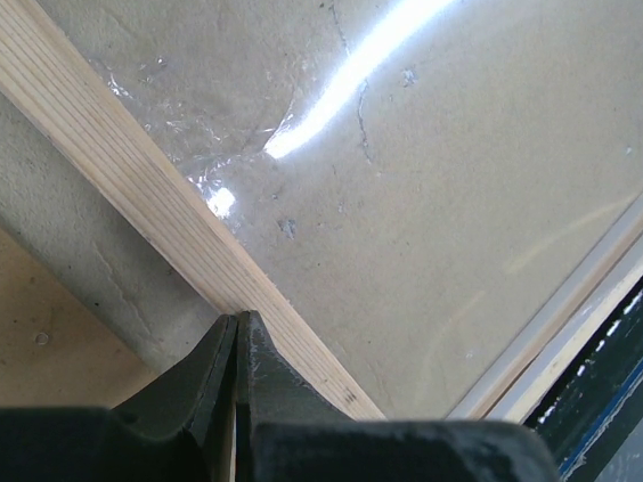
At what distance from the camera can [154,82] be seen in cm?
13.1

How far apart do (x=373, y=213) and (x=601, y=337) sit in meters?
0.222

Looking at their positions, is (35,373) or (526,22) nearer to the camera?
(35,373)

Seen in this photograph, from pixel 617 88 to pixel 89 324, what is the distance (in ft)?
0.866

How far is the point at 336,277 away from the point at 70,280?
9.6 centimetres

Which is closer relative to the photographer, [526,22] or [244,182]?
[244,182]

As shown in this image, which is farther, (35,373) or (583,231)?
(583,231)

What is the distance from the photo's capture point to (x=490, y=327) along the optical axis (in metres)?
0.259

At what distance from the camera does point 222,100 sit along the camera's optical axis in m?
0.144

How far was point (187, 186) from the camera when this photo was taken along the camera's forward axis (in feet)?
0.425

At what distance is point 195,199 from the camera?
0.431 feet

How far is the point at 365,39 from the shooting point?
166 millimetres

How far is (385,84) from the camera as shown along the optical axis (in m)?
0.176

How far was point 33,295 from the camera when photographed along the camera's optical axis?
0.410ft

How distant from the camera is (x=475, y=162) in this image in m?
0.215

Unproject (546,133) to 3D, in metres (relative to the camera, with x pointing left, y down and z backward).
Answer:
(-0.102, -0.049, -0.237)

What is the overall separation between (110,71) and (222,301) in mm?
71

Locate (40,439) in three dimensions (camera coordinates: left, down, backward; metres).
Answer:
(0.018, 0.013, -0.030)

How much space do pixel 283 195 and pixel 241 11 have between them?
0.058 m

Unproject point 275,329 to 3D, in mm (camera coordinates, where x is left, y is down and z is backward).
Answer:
(15, 28, -156)

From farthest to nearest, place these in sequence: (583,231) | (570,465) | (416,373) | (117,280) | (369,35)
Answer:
(570,465) > (583,231) > (416,373) > (369,35) > (117,280)

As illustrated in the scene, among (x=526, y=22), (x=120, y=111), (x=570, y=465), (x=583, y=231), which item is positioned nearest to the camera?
(x=120, y=111)

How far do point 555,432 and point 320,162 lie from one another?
0.881ft
